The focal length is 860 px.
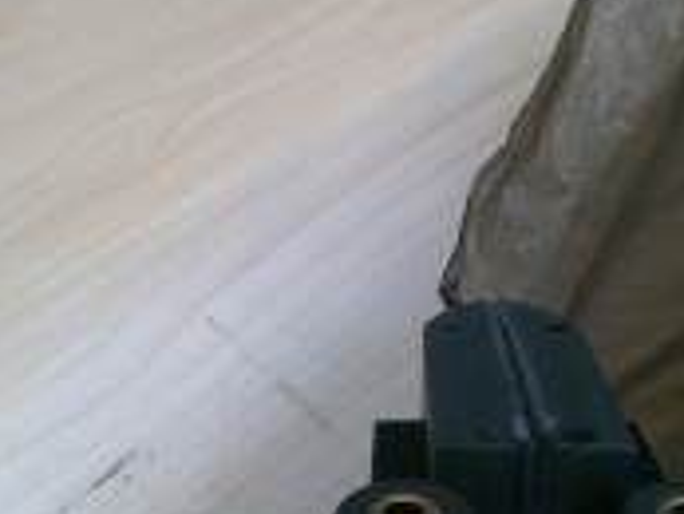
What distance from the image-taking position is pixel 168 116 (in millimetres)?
265

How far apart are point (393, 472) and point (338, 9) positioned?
23.8 cm

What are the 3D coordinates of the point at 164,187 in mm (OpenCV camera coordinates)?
(-49, -19, 248)

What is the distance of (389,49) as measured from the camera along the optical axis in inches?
11.44

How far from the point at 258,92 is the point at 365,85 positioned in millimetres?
34

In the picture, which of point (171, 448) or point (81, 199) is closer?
point (171, 448)

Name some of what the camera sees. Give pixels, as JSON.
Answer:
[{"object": "thin film", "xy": [512, 270]}]

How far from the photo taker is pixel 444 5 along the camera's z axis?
30.7 cm

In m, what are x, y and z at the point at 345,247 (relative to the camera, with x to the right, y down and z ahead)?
(0.002, -0.002, 0.241)

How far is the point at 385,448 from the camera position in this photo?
91 mm

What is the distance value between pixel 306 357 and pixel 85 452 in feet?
0.187

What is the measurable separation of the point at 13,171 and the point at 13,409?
74 mm

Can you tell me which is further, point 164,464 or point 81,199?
point 81,199

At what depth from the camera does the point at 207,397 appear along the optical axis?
0.211 meters

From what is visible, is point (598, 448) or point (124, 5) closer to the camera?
point (598, 448)

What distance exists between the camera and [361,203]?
25.0 cm

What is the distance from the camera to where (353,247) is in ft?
0.791

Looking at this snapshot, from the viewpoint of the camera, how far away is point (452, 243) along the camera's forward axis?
24.4 centimetres
